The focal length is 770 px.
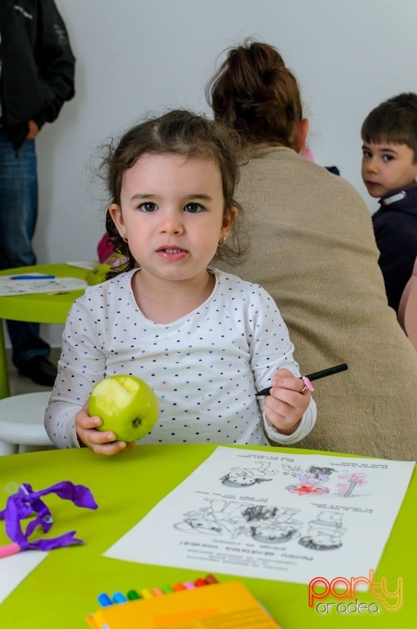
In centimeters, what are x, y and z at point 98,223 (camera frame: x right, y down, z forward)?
(-65, -54, 459)

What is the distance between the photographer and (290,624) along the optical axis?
2.01 feet

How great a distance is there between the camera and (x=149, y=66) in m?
4.48

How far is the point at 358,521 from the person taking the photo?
80 centimetres

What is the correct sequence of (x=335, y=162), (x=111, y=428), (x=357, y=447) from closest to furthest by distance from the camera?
(x=111, y=428) → (x=357, y=447) → (x=335, y=162)

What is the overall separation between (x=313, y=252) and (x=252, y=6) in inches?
122

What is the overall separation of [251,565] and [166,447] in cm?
37

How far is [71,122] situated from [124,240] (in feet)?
10.4

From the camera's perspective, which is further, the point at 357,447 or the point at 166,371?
the point at 357,447

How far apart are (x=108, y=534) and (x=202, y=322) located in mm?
611

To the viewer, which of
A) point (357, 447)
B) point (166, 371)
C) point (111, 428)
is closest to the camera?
point (111, 428)

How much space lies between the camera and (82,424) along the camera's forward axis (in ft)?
3.44

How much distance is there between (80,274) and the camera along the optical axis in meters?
2.53

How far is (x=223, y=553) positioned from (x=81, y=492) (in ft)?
0.63

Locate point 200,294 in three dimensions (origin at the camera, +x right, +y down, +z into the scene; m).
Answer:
(-0.01, -0.04, 1.39)

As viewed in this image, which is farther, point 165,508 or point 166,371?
point 166,371

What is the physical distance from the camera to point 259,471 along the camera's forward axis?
948 mm

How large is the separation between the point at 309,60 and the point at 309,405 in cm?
356

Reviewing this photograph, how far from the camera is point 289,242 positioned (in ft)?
5.79

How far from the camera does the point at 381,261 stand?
2621 mm

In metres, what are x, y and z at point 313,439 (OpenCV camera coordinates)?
(0.21, 0.25, 1.57)

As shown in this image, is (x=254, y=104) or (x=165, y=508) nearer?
(x=165, y=508)

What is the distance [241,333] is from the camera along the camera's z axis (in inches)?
52.7
